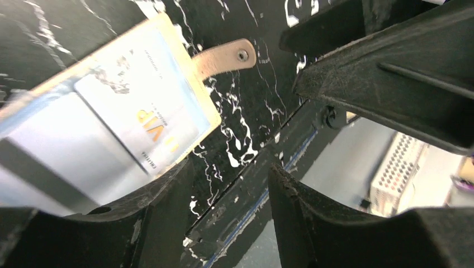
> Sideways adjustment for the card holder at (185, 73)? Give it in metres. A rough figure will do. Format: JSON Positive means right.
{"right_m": -0.03}
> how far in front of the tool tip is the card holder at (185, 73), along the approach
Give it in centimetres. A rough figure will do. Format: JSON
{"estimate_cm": 8}
